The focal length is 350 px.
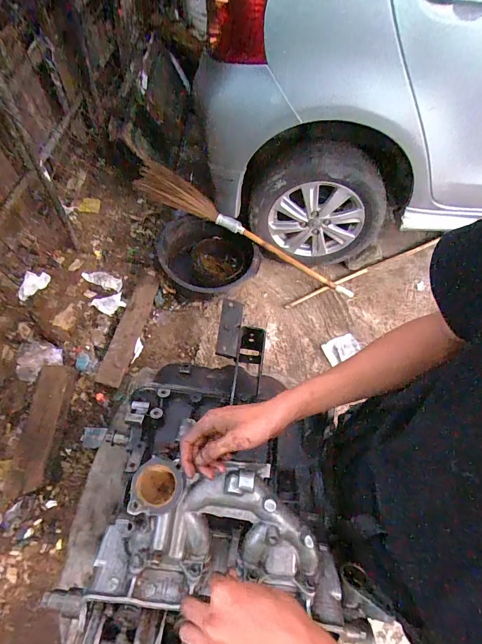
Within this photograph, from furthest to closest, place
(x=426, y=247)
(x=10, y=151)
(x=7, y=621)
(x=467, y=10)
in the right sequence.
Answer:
(x=426, y=247) > (x=10, y=151) > (x=7, y=621) > (x=467, y=10)

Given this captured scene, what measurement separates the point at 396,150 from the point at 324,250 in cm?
47.6

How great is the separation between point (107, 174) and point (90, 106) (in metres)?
0.28

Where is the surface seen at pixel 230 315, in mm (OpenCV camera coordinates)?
(-19, -11, 643)

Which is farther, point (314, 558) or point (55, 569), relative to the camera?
point (55, 569)

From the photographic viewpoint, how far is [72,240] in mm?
1509

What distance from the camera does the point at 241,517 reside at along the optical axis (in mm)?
450

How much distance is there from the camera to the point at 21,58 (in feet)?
3.75

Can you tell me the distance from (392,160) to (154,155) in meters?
1.07

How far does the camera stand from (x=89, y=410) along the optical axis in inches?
51.58

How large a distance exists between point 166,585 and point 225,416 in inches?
8.84

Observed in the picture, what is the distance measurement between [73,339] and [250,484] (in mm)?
1171

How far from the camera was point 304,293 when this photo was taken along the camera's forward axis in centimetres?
162.7

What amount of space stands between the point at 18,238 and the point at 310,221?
3.782 feet

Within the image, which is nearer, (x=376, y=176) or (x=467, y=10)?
(x=467, y=10)

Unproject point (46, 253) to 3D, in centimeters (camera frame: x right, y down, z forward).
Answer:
(-80.0, -28.3, 142.9)

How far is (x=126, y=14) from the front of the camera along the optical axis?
5.055ft

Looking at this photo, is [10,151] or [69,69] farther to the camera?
[69,69]

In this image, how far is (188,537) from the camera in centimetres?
44.4

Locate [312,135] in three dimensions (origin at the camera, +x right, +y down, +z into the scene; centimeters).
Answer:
(22.9, -59.9, 111.6)

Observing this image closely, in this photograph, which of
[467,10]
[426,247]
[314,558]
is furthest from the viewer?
[426,247]

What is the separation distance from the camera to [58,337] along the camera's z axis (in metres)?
1.36

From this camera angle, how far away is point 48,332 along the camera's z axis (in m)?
1.35
